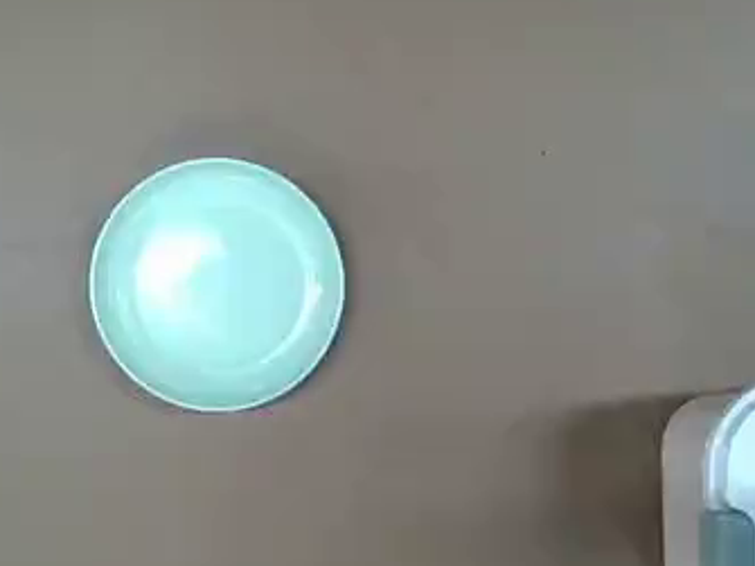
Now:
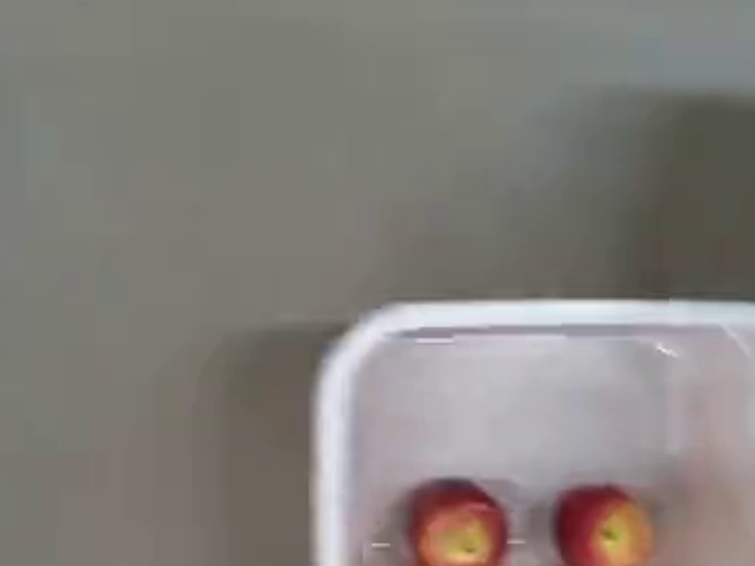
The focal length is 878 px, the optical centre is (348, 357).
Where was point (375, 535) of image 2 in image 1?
out of view
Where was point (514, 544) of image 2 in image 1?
out of view
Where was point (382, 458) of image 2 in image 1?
hidden
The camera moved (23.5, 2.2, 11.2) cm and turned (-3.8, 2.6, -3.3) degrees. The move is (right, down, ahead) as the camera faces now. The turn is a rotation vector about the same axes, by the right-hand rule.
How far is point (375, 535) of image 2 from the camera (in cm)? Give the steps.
In image 1: out of view, so can't triangulate
Depth by eye ≈ 67.6 cm
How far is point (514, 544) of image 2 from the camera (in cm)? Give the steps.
In image 1: out of view, so can't triangulate
Depth by eye ≈ 68.8 cm
